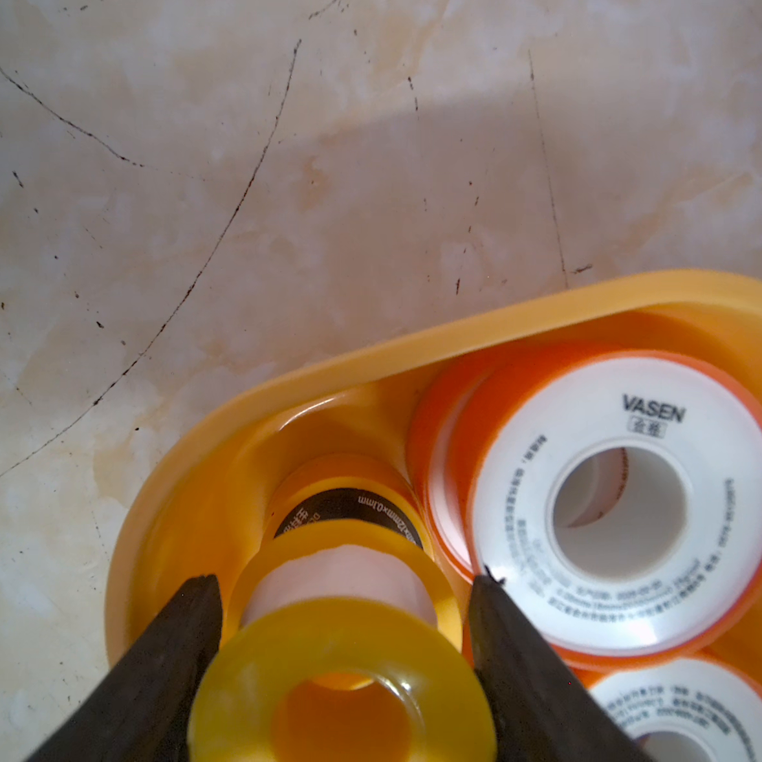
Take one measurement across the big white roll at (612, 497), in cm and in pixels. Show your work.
Actual size ≈ 6.8 cm
Opposite edges: (496, 438), (760, 572)
Size in the image = sqrt((760 - 496)^2 + (572 - 438)^2) = 296 px
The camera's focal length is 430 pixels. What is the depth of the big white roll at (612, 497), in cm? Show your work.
Depth = focal length * actual size / size in the image = 430 * 6.8 / 296 = 9.9 cm
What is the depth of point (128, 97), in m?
0.13
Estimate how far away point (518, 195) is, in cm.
13.7
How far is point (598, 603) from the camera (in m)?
0.10
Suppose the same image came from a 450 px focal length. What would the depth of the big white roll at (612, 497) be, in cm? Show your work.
Depth = focal length * actual size / size in the image = 450 * 6.8 / 296 = 10.3 cm
